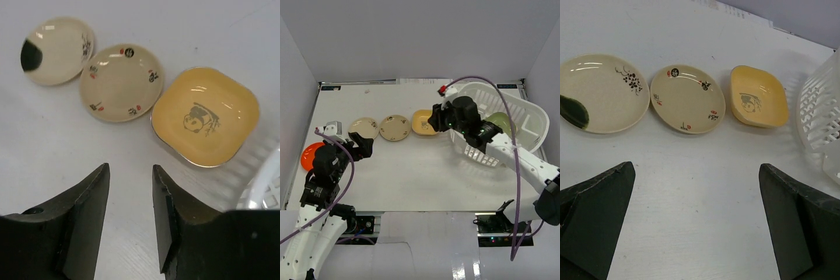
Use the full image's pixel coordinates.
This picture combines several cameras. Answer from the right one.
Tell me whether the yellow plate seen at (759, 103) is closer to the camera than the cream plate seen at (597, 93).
No.
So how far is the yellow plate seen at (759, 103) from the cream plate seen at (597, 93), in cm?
33.8 centimeters.
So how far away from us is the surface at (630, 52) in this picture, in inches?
17.5 inches.
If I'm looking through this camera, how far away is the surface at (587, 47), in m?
0.413 meters.
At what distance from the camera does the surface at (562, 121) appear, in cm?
34.9 centimeters.
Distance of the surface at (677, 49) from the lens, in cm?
49.3 centimeters.
